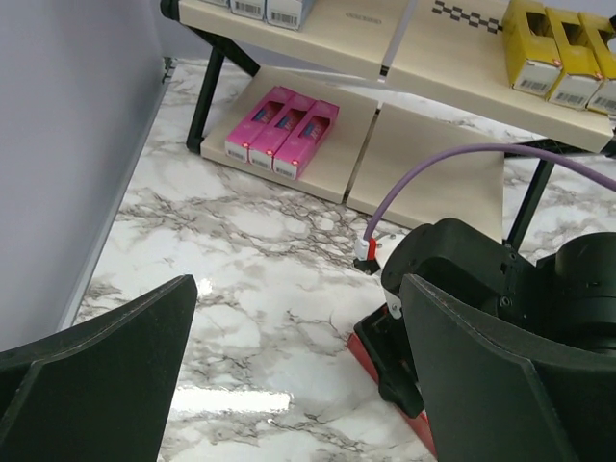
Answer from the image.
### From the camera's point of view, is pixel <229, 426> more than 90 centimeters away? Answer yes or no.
no

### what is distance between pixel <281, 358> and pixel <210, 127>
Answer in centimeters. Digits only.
40.1

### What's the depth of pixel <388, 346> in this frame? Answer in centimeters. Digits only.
35.1

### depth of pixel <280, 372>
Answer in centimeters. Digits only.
42.9

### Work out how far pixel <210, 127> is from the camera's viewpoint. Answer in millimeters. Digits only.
632

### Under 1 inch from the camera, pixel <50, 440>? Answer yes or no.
no

